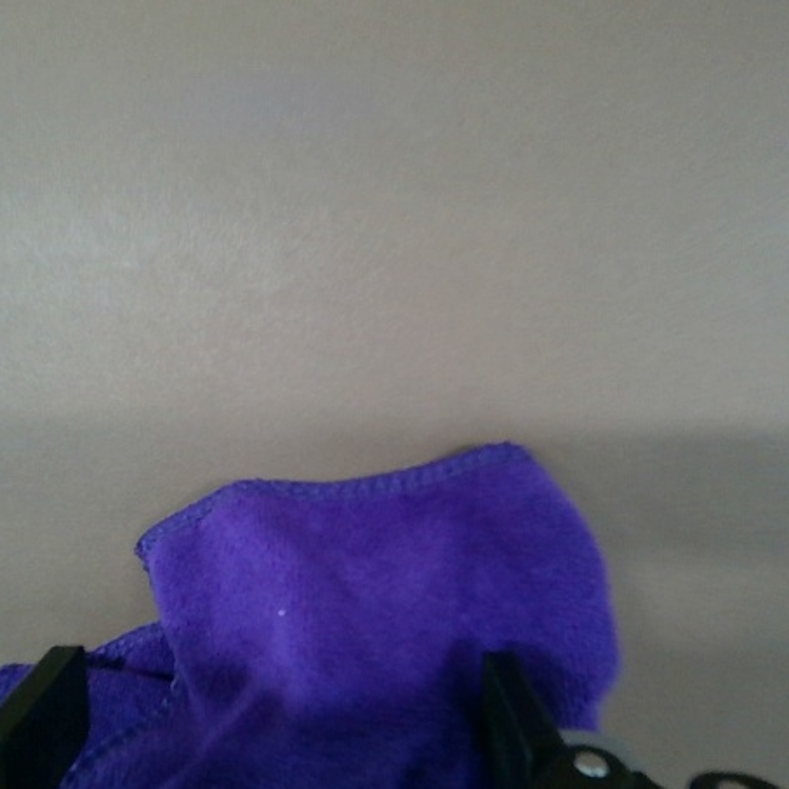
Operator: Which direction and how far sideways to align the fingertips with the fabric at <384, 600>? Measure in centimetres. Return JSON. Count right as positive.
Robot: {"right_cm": 2.2}
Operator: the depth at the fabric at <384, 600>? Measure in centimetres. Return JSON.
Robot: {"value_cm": 15.2}
